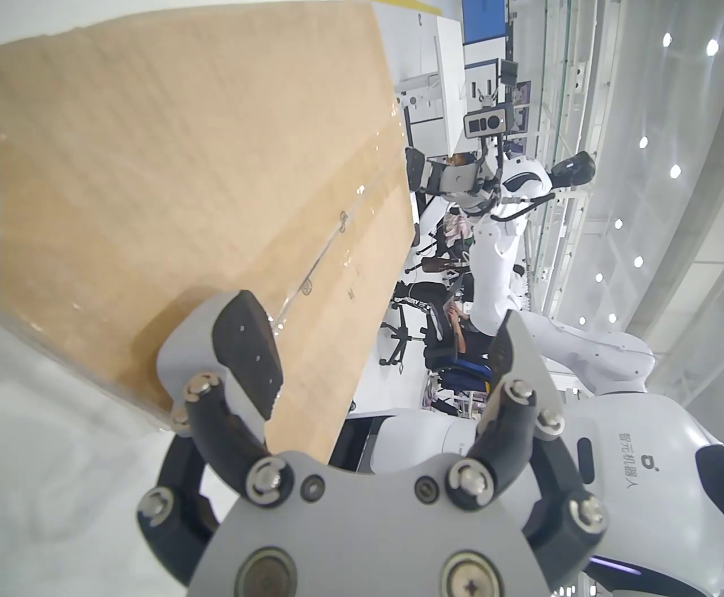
The offset in depth of the spot at pixel (465, 122) relative to the spot at pixel (262, 312) is 29.1 cm.
The offset in depth of the spot at pixel (155, 437) relative to the spot at pixel (303, 432) is 6.8 cm.
The offset in depth of the spot at pixel (373, 391) relative to the spot at pixel (143, 272) is 234.2 cm.
Taking depth into account, the spot at pixel (303, 432) and the spot at pixel (143, 272) are 13.1 cm apart.
A string stretched from the spot at pixel (155, 437) to the spot at pixel (262, 312) would measure 23.2 cm.
The camera sees the spot at pixel (519, 167) at a depth of 164.1 cm.
